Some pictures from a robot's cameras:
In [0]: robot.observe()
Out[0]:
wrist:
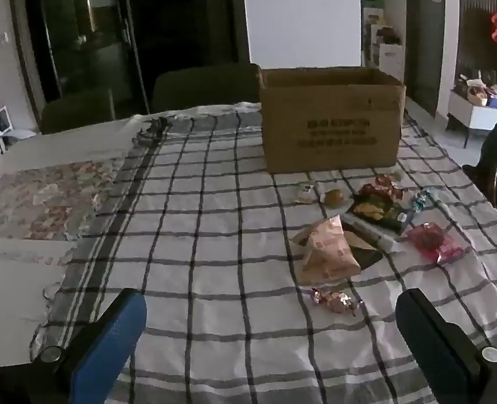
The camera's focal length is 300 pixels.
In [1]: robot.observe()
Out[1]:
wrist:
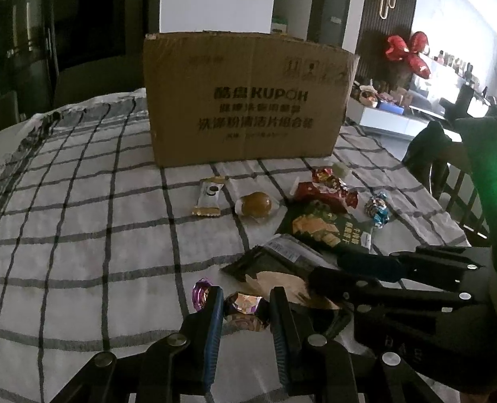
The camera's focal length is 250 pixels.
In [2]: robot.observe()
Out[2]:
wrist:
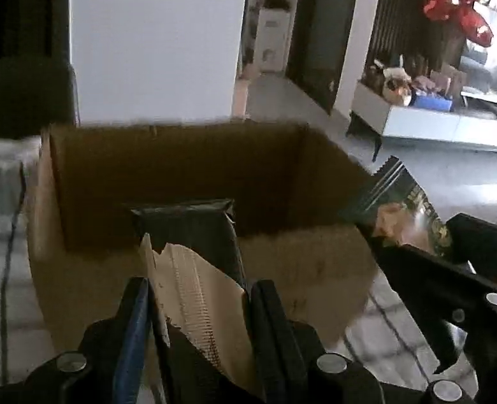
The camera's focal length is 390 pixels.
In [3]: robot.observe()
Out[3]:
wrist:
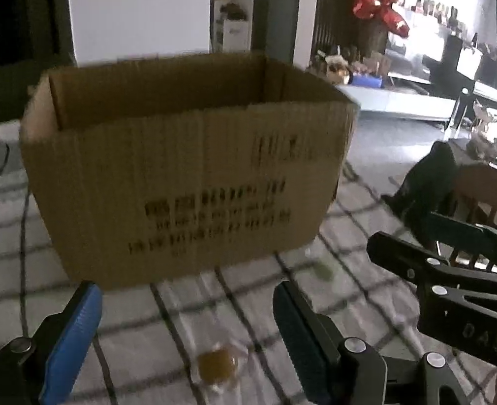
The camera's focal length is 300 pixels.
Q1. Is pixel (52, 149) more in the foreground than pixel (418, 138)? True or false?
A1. true

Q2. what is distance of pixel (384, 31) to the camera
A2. It's about 213.7 cm away.

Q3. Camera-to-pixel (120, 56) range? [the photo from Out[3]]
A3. 112.1 cm or so.

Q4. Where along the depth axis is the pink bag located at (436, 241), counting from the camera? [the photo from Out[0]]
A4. 31.5 cm or so.

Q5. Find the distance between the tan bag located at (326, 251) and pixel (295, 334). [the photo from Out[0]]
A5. The distance is about 9.8 cm.

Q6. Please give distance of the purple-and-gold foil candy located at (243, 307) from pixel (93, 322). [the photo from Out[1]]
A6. I'd say 11.5 cm.

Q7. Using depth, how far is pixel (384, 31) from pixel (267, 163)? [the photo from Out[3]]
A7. roughly 270.0 cm

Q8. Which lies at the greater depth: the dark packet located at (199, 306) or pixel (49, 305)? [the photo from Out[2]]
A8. Pixel (49, 305) sits farther back.

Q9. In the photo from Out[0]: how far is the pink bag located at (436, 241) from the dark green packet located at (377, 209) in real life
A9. My estimate is 10.3 cm.

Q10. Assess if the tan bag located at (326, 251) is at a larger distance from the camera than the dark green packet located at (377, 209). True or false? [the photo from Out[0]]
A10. false

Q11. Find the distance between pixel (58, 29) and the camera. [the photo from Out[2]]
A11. Its depth is about 110.7 cm.

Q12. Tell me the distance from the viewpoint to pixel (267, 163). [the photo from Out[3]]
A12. Estimated at 20.5 cm.

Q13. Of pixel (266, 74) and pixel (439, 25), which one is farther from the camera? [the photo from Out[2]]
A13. The more distant is pixel (266, 74).

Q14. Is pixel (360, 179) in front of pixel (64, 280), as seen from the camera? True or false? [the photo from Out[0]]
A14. false

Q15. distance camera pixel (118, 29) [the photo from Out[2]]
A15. Maybe 118.0 cm.

